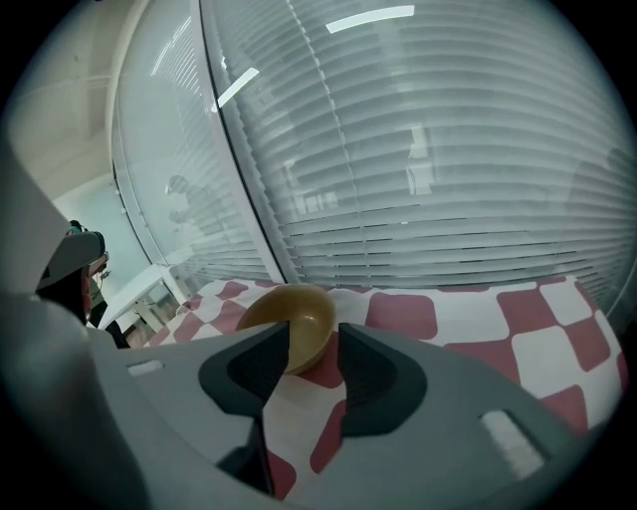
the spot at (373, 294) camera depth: 0.18 m.
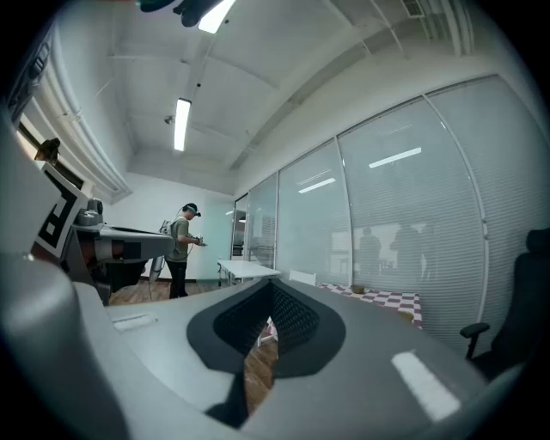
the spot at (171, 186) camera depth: 2.60 m.
